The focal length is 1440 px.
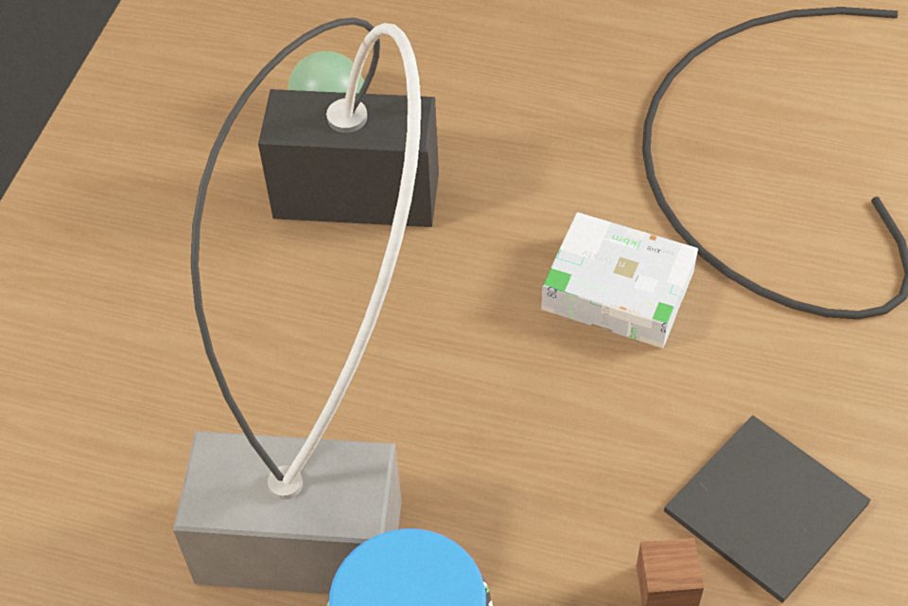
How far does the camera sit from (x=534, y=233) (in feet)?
3.344

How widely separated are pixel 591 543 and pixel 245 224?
34.5 cm

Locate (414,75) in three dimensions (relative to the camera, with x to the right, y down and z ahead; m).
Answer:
(-0.020, -0.113, 0.715)

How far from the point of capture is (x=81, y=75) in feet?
3.682

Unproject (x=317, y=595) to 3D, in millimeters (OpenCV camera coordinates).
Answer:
(-82, 175, 862)

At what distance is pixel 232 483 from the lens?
2.698 ft

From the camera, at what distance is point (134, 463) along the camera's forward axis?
0.918 meters

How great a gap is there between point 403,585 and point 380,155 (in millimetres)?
331

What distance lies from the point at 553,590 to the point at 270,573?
0.552ft

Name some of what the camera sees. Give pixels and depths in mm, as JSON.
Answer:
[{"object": "tile", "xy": [767, 507], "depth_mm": 881}, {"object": "block", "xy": [670, 573], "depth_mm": 830}]

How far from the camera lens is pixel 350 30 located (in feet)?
3.754

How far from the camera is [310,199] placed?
1.008 metres

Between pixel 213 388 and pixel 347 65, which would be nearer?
pixel 213 388

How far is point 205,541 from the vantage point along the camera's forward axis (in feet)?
2.676

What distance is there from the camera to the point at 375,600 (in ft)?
2.420

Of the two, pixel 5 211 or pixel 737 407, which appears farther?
pixel 5 211

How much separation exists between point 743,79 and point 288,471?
50.6 centimetres

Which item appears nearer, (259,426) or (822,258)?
(259,426)
